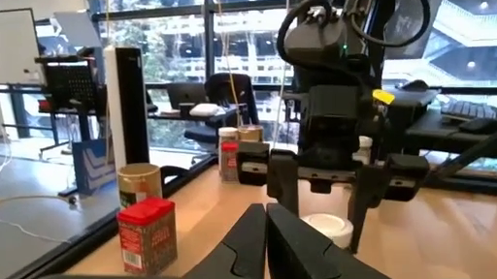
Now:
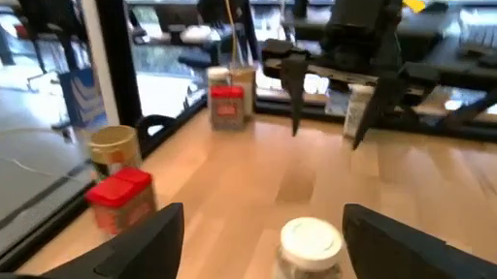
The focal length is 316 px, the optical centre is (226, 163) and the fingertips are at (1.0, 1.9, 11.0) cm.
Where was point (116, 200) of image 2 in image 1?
[144, 218]
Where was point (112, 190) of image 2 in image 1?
[139, 210]
